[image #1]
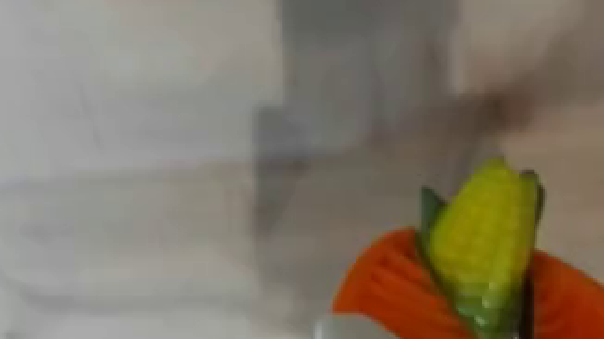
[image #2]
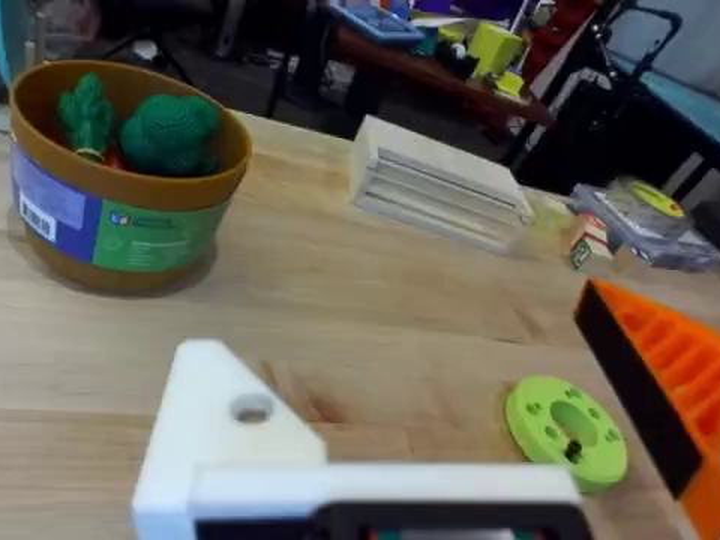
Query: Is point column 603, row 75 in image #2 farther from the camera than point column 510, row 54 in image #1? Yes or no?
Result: yes
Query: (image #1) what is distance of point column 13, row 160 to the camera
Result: roughly 29.3cm
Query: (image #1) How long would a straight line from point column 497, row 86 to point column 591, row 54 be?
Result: roughly 4.2cm
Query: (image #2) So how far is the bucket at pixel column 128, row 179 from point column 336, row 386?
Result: roughly 18.2cm
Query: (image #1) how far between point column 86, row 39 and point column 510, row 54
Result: roughly 17.6cm
